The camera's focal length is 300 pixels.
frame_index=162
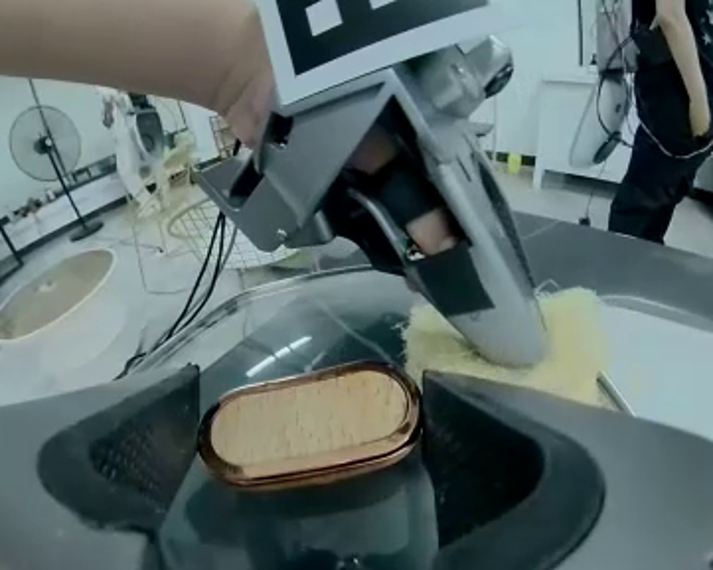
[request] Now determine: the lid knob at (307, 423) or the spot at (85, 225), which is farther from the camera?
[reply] The spot at (85, 225)
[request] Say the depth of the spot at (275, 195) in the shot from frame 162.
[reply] About 12.7cm
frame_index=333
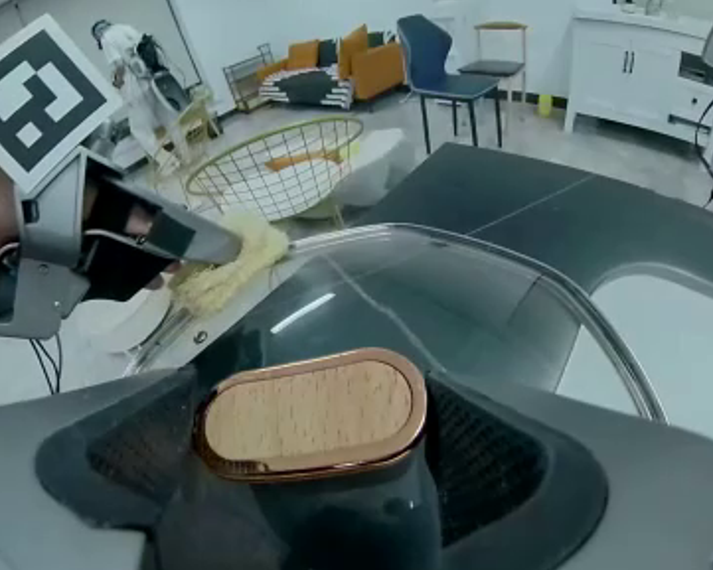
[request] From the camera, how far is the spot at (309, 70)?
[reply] About 282.3cm
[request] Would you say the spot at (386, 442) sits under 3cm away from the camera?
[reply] No
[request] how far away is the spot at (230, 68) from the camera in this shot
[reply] About 325.9cm
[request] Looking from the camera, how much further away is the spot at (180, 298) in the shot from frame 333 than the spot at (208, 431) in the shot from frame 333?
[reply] About 10.3cm
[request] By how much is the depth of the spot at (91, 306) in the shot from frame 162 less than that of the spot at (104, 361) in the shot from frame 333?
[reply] 25.1cm
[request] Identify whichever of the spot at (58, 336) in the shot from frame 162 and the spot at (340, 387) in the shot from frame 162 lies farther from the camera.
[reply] The spot at (58, 336) in the shot from frame 162
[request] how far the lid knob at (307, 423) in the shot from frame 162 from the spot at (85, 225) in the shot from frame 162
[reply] About 416.6cm
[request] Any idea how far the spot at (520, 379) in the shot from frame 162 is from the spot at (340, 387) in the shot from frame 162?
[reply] About 9.7cm
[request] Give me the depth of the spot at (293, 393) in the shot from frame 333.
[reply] About 9.3cm
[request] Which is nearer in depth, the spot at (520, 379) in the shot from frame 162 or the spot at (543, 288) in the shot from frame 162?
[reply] The spot at (520, 379) in the shot from frame 162
